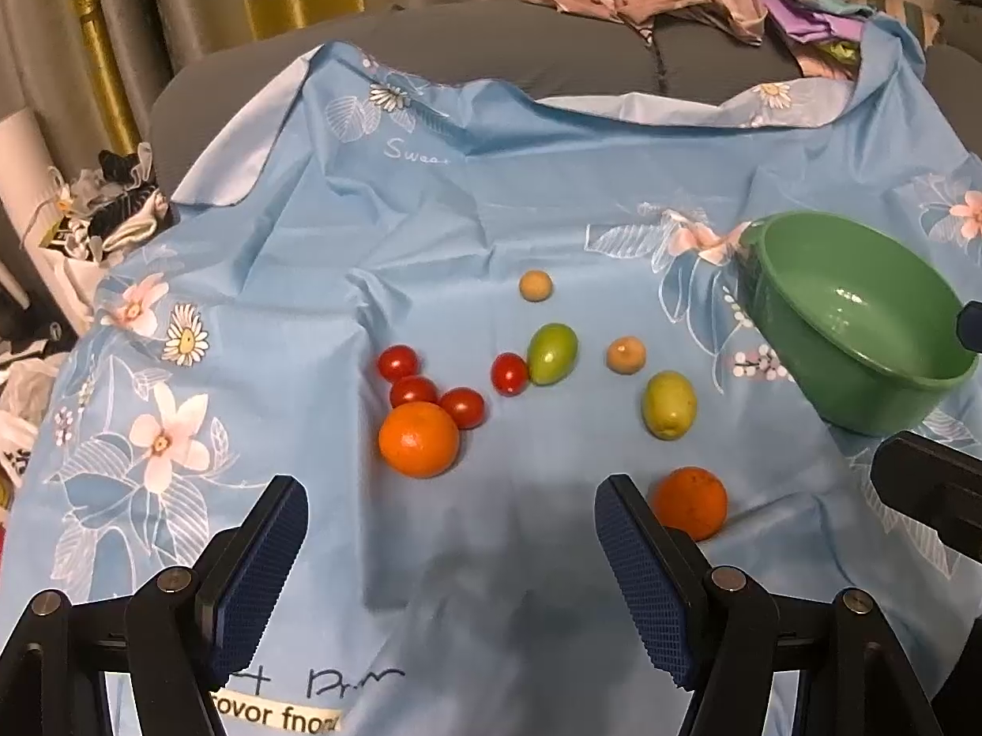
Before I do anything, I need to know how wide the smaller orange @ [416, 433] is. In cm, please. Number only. 4.6
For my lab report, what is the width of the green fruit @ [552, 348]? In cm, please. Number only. 3.4
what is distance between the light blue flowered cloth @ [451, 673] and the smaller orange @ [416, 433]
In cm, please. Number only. 13.0
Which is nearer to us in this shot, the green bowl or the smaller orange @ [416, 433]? smaller orange
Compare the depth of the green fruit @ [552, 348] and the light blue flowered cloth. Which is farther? green fruit
